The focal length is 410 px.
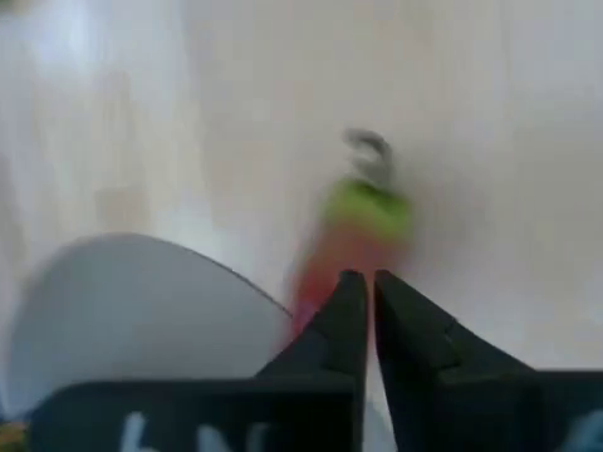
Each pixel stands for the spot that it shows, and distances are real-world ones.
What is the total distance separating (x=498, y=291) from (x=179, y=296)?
16.6 cm

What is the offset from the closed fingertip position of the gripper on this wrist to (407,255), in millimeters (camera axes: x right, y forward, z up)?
(24, 51, 6)

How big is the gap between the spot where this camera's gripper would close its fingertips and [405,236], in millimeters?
57

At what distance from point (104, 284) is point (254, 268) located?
0.122 m

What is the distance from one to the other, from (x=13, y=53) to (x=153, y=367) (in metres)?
0.240

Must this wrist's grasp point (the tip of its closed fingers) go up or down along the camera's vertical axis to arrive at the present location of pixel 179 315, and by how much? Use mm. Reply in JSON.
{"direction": "down", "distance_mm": 32}

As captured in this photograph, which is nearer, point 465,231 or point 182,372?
point 465,231

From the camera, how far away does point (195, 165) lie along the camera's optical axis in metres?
0.217

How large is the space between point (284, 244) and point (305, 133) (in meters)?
0.052

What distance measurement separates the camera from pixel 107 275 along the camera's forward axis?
0.267 meters

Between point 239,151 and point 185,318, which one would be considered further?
point 185,318

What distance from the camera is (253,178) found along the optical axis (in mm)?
198

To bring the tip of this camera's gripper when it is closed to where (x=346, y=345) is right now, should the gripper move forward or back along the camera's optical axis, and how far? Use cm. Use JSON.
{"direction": "back", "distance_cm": 4.2}

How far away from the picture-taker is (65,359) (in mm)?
303

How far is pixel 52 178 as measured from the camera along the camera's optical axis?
0.954ft

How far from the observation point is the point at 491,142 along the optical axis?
0.455 feet

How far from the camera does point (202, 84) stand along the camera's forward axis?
8.17 inches

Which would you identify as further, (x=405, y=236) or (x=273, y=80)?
(x=273, y=80)

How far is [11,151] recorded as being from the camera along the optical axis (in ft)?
1.031

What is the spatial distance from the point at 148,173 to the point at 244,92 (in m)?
0.080

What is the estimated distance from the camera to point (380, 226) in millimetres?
163

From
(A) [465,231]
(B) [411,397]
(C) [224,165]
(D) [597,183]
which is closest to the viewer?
(B) [411,397]

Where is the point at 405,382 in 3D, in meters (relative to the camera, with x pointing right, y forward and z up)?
(0.021, 0.079, -0.031)

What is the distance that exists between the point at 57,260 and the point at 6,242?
0.071m

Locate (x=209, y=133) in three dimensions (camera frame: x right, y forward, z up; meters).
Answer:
(-0.046, 0.209, 0.047)

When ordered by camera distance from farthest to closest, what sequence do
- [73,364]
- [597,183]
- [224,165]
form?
[73,364] → [224,165] → [597,183]

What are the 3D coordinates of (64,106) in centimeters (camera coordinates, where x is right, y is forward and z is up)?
(-15.3, 27.3, 7.8)
